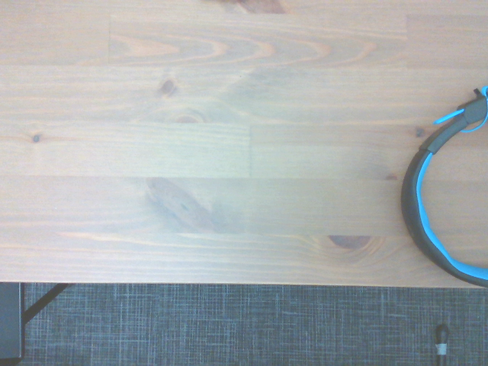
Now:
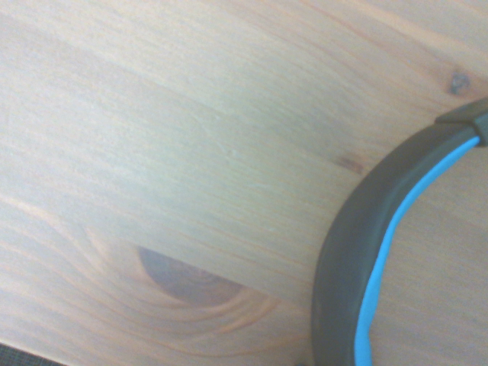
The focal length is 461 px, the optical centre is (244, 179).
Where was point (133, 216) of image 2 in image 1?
[322, 226]
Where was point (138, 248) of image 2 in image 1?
[329, 236]
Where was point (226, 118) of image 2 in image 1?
[340, 180]
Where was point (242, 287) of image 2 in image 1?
[370, 237]
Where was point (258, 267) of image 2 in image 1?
[373, 227]
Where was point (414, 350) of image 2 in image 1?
[446, 236]
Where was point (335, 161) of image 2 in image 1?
[385, 179]
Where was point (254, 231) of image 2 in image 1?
[366, 215]
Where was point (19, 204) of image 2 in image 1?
[285, 235]
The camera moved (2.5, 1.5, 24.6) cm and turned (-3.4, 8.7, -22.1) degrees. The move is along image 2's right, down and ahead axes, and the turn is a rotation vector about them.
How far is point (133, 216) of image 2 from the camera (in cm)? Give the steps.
In image 1: (322, 226)
Lens distortion: small
With the camera's turn undone = (322, 226) rotated by (3.4, -8.7, 22.1) degrees = (235, 211)
Parallax in x = 235 − 133 = 102 px
Pixels from centre = 235 − 244 = -9 px
Depth = (focal length × move right − pixels from centre × move ahead) ÷ parallax = (461 × 2.5 − (-9) × 24.6) ÷ 102 = (1152.5 − (-221.4)) ÷ 102 = 1373.9 ÷ 102 = 13.5 cm
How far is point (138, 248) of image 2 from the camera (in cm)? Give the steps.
In image 1: (329, 236)
Lens distortion: small
With the camera's turn undone = (329, 236) rotated by (3.4, -8.7, 22.1) degrees = (238, 222)
Parallax in x = 238 − 138 = 100 px
Pixels from centre = 238 − 244 = -6 px
Depth = (focal length × move right − pixels from centre × move ahead) ÷ parallax = (461 × 2.5 − (-6) × 24.6) ÷ 100 = (1152.5 − (-147.6)) ÷ 100 = 1300.1 ÷ 100 = 13.0 cm
